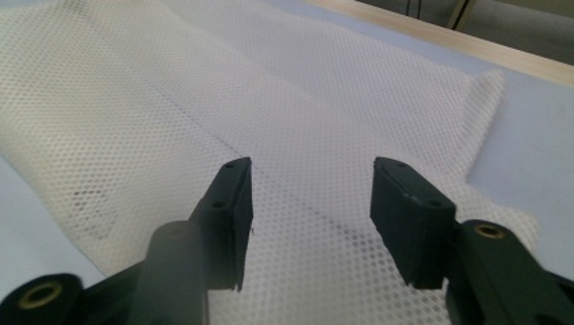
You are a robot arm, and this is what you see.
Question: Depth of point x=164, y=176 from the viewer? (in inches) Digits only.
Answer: 8.3

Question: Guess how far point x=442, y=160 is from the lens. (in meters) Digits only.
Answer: 0.212

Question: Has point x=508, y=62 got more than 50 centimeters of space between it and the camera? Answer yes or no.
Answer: no

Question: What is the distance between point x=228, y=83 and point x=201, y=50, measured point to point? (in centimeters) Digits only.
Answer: 5.9

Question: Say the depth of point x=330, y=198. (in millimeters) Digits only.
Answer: 195

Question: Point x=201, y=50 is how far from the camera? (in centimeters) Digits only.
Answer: 29.4

